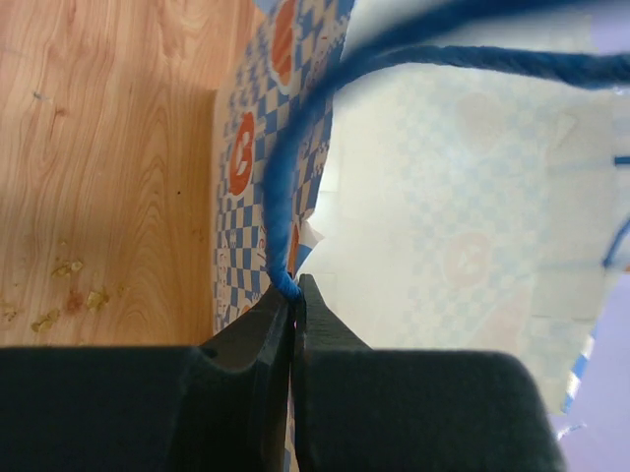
Figure out the depth difference between the spot at pixel (192, 18) and the closer spot at pixel (211, 348)
Answer in a sentence. The depth of the spot at pixel (192, 18) exceeds that of the spot at pixel (211, 348) by 282 millimeters.
Figure out the depth difference between the spot at pixel (199, 244) and the closer spot at pixel (121, 421)
Answer in a sentence. The depth of the spot at pixel (199, 244) exceeds that of the spot at pixel (121, 421) by 329 millimeters.
Figure out the depth difference between the spot at pixel (203, 168) and the closer spot at pixel (41, 119)
Answer in a sentence. The depth of the spot at pixel (203, 168) exceeds that of the spot at pixel (41, 119) by 117 millimeters.
